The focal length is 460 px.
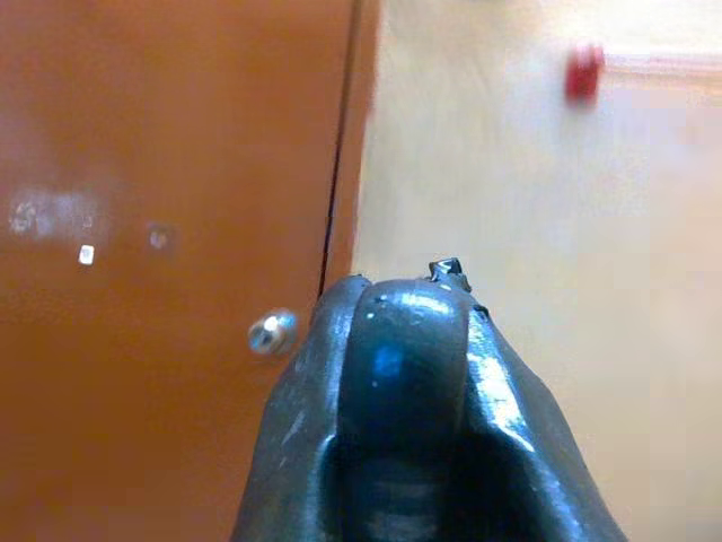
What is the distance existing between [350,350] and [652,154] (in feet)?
2.087

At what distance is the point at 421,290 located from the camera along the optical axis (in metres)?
0.065

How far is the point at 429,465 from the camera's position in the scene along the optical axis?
0.058 m

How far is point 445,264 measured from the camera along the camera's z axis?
0.091 meters

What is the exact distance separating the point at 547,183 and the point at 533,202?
0.099ft

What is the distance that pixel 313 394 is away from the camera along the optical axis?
62 mm

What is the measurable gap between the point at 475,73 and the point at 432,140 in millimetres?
104

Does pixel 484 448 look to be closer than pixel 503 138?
Yes

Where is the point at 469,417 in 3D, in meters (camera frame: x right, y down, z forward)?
(0.014, 0.020, 0.061)

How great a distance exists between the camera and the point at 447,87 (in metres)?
0.609

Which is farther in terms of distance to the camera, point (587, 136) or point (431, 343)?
point (587, 136)

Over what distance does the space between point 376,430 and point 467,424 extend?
1.3cm

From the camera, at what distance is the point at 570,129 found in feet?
1.920

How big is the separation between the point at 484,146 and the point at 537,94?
94 mm

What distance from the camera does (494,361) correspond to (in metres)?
0.066

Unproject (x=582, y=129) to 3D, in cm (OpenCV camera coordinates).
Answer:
(27.3, -16.8, 58.3)

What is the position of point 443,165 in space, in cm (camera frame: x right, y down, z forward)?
(10.2, -12.6, 59.9)

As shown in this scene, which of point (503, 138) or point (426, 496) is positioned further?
point (503, 138)

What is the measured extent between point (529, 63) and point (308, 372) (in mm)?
640

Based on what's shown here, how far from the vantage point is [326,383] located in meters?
0.062

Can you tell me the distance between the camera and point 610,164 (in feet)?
1.886
